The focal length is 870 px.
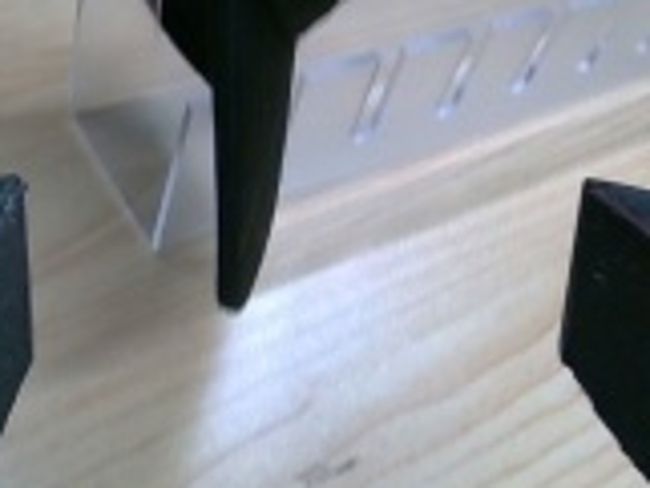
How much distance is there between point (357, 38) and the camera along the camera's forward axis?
35.8 cm

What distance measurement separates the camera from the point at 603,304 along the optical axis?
0.321 feet

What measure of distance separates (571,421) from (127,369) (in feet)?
0.458

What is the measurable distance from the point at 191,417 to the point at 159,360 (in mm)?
19

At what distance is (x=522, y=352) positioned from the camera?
29.8cm

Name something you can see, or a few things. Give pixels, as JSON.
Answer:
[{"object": "clear stand", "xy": [139, 86]}]

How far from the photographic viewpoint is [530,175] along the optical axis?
1.155 feet

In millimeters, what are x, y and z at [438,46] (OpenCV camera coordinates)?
(35, -63, 280)

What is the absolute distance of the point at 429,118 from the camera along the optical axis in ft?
1.030

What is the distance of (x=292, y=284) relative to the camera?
0.932 ft

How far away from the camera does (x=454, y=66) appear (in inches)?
11.68

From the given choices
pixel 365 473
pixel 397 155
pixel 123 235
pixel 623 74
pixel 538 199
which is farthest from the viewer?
pixel 623 74

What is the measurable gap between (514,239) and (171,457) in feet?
0.507

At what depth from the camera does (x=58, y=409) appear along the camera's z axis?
235 millimetres

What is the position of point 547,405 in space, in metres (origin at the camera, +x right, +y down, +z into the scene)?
(0.068, 0.050, 0.288)

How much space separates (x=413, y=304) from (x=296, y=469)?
74 millimetres

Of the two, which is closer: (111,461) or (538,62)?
(111,461)

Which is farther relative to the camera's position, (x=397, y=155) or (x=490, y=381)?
(x=397, y=155)
